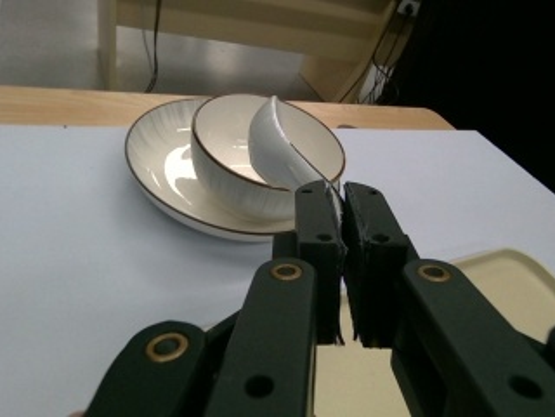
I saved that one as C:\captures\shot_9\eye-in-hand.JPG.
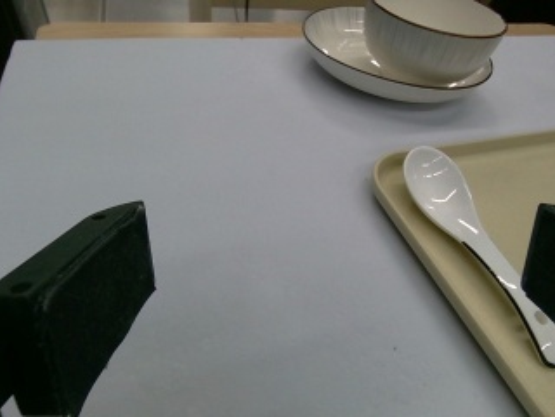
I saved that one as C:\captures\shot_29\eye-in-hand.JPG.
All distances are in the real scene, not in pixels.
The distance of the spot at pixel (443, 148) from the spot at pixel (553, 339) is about 139 mm.
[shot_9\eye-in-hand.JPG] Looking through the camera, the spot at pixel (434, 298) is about 65 mm away.
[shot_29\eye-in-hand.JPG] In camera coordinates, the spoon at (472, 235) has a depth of 203 mm.
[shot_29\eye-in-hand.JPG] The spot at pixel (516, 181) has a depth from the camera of 258 mm.
